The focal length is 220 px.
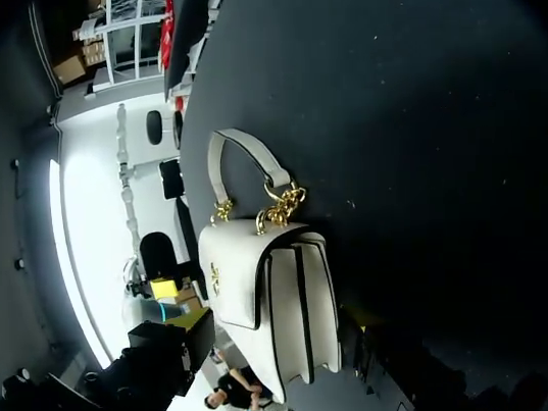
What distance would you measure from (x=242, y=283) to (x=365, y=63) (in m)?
0.138

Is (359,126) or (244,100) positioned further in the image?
(244,100)

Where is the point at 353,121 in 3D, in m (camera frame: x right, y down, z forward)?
(0.039, -0.042, 0.097)

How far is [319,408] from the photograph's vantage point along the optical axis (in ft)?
0.579

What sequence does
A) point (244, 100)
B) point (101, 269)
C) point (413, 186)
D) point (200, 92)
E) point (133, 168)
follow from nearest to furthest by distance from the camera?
point (413, 186) < point (244, 100) < point (200, 92) < point (133, 168) < point (101, 269)

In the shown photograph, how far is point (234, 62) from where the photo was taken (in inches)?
7.76

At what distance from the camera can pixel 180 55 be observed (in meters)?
0.726

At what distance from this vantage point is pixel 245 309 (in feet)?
0.395

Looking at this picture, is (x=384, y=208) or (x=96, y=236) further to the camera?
(x=96, y=236)

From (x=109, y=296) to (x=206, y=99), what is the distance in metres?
3.020

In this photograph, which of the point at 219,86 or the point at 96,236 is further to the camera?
the point at 96,236

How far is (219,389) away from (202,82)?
2.936 metres

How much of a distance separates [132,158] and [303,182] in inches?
130.34

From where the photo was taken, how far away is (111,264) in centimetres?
215.9

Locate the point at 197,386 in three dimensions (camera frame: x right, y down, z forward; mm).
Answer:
(-1190, 2695, 2261)

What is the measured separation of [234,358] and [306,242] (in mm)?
2968

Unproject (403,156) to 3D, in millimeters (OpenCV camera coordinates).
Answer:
(54, -22, 78)

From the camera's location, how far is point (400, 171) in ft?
0.265

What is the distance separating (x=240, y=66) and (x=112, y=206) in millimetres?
2979

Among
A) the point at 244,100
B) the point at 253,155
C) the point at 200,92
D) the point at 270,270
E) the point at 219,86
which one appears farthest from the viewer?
the point at 200,92

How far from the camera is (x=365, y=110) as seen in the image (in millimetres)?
89

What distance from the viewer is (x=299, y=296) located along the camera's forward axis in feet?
0.381

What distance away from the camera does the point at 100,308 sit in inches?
76.94
